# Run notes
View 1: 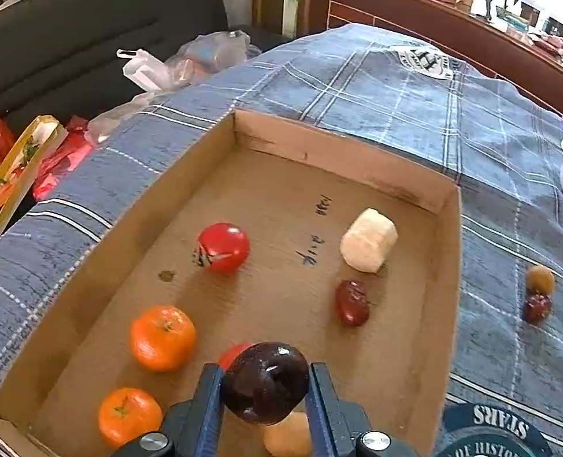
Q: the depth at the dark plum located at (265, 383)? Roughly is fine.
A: 99 millimetres.
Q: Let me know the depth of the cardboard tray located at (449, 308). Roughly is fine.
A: 197 millimetres.
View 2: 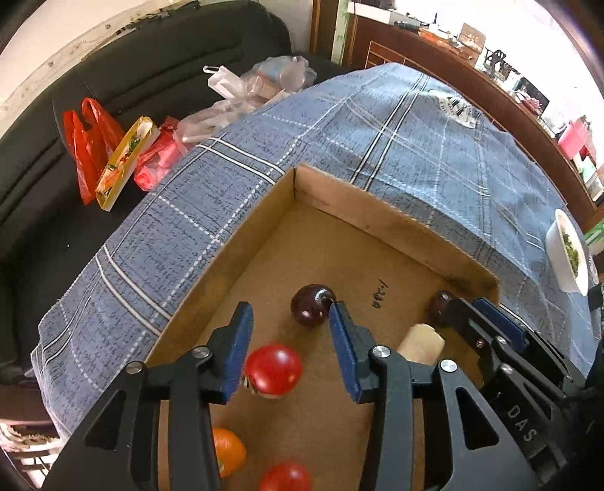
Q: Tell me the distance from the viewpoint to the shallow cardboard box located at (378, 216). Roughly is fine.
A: 170 millimetres.
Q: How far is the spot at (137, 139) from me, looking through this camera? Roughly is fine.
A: 560 millimetres.
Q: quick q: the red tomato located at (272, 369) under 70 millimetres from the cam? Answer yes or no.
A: No.
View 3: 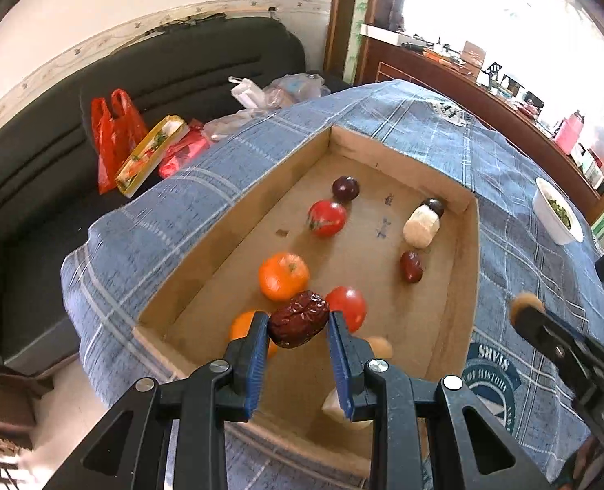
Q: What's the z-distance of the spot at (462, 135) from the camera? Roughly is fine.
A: 432 millimetres.
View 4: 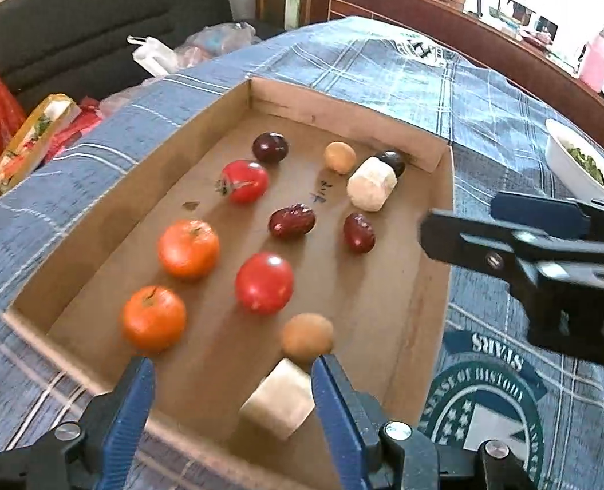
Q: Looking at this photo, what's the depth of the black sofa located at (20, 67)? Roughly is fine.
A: 661 millimetres.
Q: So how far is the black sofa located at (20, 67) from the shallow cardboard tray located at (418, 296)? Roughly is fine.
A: 1091 millimetres.
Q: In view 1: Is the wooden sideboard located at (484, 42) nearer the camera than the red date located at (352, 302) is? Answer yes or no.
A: No.
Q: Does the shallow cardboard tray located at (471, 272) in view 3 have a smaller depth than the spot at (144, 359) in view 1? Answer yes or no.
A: No.
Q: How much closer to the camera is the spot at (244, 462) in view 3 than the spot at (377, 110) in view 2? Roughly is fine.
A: 143 millimetres.
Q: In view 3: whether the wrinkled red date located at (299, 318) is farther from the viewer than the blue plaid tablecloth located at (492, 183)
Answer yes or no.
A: No.
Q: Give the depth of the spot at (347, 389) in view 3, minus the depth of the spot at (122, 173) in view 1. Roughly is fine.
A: -205 millimetres.
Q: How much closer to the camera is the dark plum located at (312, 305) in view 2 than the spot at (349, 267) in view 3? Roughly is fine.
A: 77 millimetres.
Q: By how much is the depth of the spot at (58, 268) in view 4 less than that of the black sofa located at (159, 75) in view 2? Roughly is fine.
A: 412 millimetres.
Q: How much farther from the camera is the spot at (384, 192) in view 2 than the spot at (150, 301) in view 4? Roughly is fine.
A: 46 millimetres.
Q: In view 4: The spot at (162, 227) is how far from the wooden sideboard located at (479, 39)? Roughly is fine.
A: 924 millimetres.
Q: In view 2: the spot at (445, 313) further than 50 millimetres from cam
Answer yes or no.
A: Yes.
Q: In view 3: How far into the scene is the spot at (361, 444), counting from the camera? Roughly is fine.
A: 131 millimetres.
